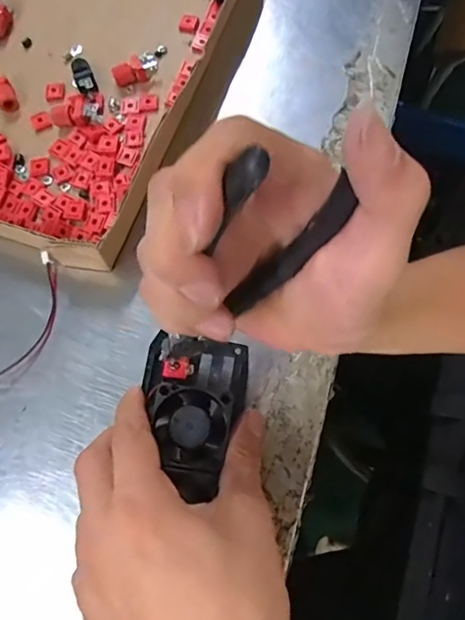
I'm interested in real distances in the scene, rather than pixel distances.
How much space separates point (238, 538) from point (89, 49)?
0.362 metres

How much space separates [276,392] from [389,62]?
10.32 inches

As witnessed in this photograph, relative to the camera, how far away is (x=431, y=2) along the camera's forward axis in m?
1.341

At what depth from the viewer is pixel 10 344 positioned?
0.309m

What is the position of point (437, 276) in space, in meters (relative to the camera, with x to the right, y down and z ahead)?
(0.107, -0.017, 0.250)

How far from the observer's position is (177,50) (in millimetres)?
366

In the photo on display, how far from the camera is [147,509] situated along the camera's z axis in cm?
19.3

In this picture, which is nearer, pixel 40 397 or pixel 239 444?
pixel 239 444

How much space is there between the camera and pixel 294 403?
284mm

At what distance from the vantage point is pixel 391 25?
14.59 inches

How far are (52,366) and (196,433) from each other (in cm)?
11.3

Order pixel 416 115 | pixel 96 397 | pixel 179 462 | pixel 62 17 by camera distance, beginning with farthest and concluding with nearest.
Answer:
pixel 416 115 → pixel 62 17 → pixel 96 397 → pixel 179 462

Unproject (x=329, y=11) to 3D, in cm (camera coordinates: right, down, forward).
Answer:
(7.7, -23.7, 38.0)

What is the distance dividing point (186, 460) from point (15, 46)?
1.132ft

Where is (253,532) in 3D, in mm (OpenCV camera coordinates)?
(9, 91, 198)

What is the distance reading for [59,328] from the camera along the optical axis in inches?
12.11

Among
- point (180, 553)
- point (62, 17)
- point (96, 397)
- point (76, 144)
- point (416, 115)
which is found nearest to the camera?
point (180, 553)

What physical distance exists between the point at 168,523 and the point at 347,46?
0.354 meters

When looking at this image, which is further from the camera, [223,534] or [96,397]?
[96,397]

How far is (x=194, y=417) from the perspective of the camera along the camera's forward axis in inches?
9.65

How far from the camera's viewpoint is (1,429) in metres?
0.288

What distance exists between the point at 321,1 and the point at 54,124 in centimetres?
23.3

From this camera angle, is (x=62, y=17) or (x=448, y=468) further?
(x=448, y=468)
